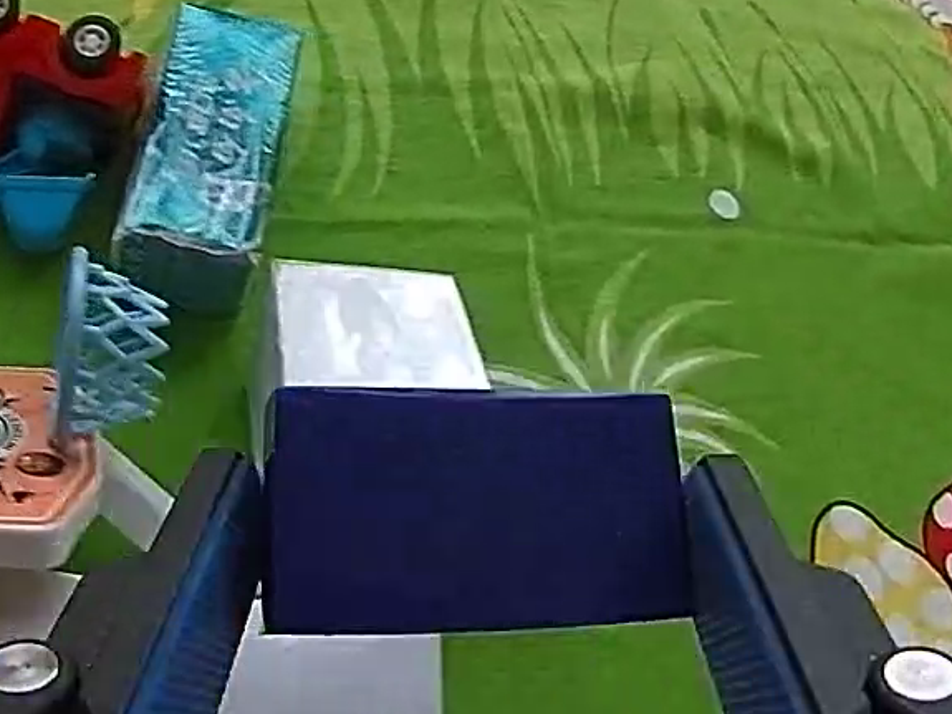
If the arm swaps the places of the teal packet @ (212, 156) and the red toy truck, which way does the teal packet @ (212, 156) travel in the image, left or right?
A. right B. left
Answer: B
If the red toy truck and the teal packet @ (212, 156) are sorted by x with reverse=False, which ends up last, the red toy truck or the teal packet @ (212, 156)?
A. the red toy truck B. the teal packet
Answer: B
